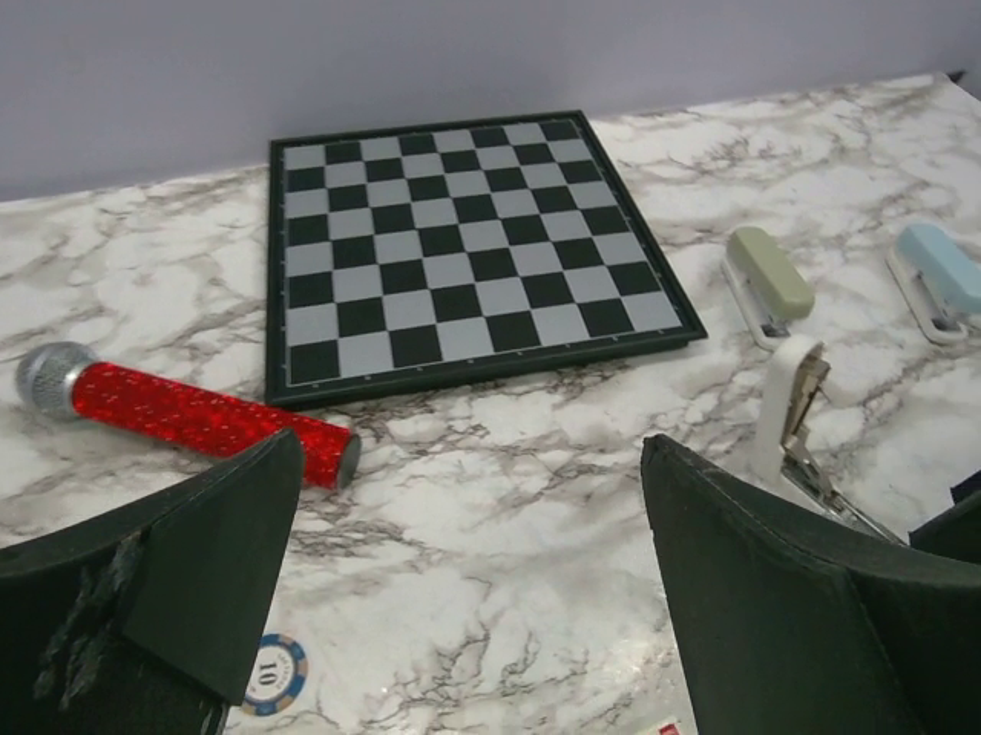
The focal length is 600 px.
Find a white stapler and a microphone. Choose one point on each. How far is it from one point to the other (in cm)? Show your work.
White stapler: pixel (782, 460), depth ≈ 35.5 cm
Microphone: pixel (63, 378), depth ≈ 37.8 cm
Difference in the image plane ≈ 44.9 cm
Depth difference = 37.8 − 35.5 = 2.3 cm
Total distance = √(difference in the image plane² + depth difference²) = √(44.9² + 2.3²) = 45.0 cm
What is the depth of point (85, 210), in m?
0.545
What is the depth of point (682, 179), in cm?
58.7
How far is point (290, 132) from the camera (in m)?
0.581
